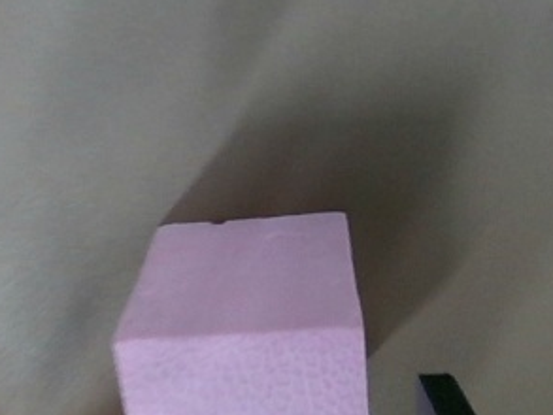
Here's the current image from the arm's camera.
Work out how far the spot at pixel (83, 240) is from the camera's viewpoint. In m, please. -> Around 0.233 m.
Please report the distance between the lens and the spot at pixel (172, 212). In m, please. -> The spot at pixel (172, 212) sits about 0.229 m away.
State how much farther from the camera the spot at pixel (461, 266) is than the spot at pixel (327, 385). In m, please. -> 0.053 m farther.
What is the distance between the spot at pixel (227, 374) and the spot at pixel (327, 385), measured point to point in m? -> roughly 0.024 m
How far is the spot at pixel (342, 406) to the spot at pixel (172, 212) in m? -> The distance is about 0.080 m.
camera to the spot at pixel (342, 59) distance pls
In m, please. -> 0.210 m from the camera.
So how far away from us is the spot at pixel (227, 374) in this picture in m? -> 0.183 m from the camera.
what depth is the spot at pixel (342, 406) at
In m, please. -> 0.186 m from the camera.
